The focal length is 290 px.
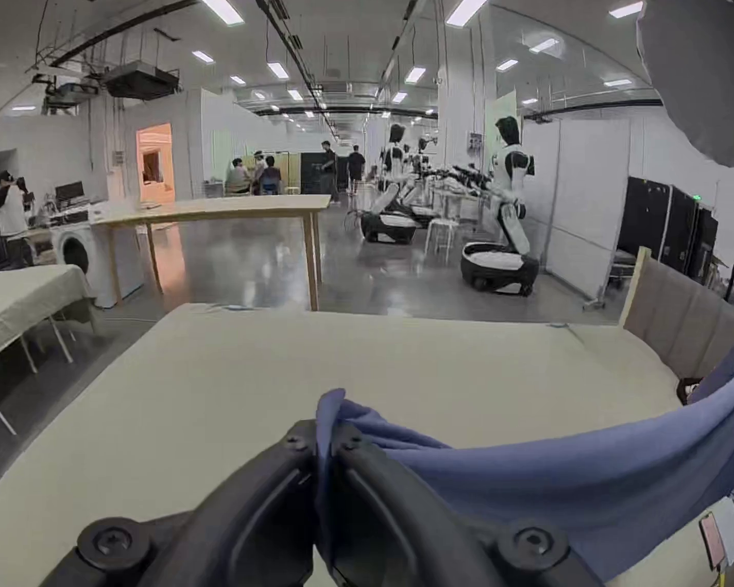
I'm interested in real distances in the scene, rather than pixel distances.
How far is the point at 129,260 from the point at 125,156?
5806 millimetres

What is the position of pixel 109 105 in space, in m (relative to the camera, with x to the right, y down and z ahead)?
(-5.707, -4.501, 3.986)

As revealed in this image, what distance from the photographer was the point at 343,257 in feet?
10.75

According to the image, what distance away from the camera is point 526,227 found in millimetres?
3457

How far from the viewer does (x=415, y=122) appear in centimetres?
676.4

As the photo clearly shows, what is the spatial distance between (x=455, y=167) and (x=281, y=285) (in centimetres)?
177.6

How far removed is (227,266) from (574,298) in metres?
3.65

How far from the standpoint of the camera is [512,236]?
7.936ft

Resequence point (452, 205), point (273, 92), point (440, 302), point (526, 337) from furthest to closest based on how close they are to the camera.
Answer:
1. point (273, 92)
2. point (452, 205)
3. point (440, 302)
4. point (526, 337)

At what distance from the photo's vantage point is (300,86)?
247.77 inches

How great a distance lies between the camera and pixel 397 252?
3529 mm

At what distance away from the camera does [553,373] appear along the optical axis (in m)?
0.78

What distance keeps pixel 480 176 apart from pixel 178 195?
6.48m

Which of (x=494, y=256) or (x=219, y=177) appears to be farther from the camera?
(x=219, y=177)

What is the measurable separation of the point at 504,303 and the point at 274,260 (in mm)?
2391

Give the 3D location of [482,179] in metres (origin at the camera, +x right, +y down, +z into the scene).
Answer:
(0.923, -0.873, 2.096)

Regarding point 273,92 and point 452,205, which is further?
point 273,92

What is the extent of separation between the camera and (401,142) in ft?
11.30

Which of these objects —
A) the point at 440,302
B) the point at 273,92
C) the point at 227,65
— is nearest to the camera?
the point at 440,302

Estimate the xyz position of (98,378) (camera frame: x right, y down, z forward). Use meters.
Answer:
(-0.751, 0.247, 0.567)

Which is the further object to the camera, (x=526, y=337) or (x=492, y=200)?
(x=492, y=200)

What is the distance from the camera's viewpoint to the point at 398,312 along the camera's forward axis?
2114mm

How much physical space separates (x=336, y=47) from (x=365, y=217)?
590.9cm
